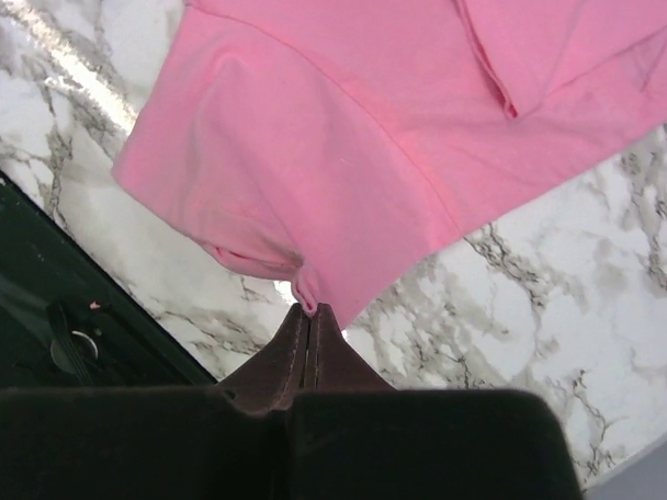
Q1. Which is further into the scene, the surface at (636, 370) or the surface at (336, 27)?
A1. The surface at (636, 370).

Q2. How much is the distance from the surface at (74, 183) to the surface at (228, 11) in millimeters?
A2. About 138 millimeters.

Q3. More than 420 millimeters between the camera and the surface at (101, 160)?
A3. No.

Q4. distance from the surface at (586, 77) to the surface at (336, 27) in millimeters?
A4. About 155 millimeters.

